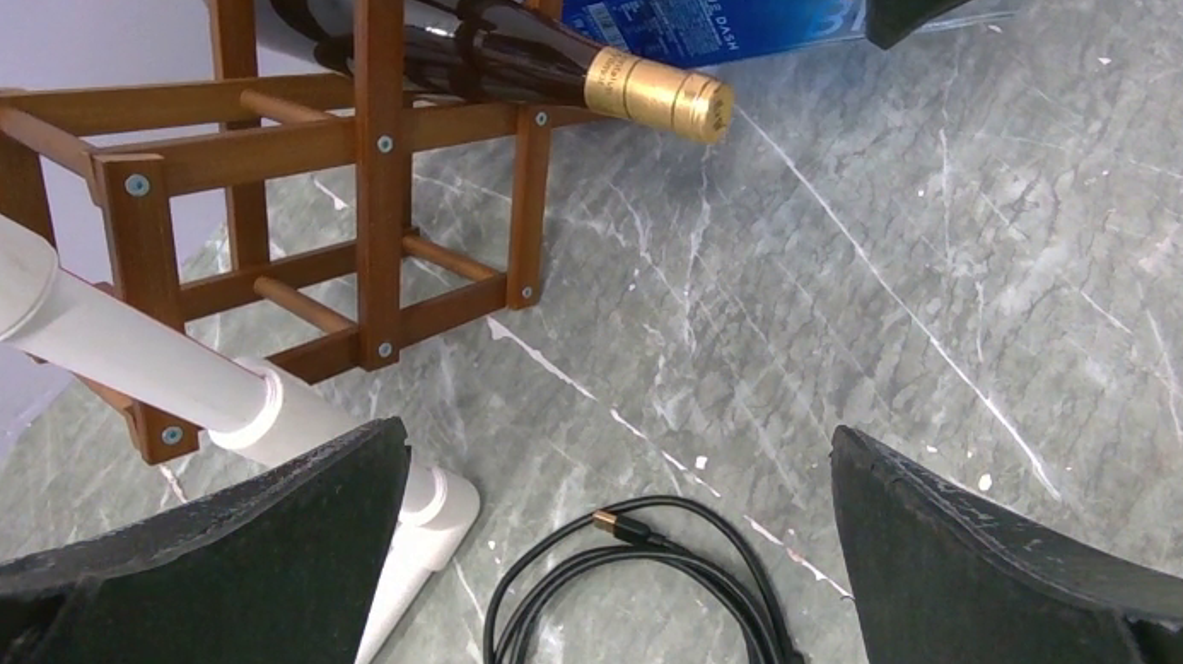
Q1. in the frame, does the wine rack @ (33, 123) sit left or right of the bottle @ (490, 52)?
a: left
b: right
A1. a

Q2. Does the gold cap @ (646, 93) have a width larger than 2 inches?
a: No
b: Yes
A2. a

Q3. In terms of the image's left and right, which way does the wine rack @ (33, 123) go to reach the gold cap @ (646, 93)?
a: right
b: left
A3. a

